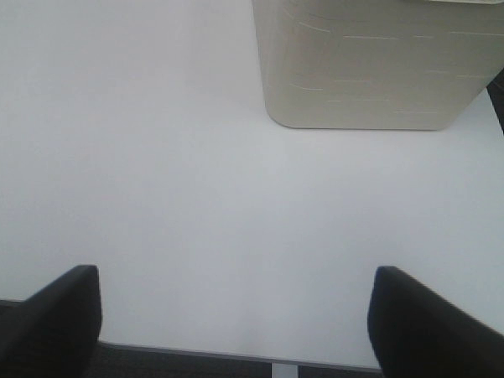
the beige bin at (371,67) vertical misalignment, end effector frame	Up 4 cm.
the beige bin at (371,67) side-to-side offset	Right 13 cm.
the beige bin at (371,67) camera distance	37 cm.
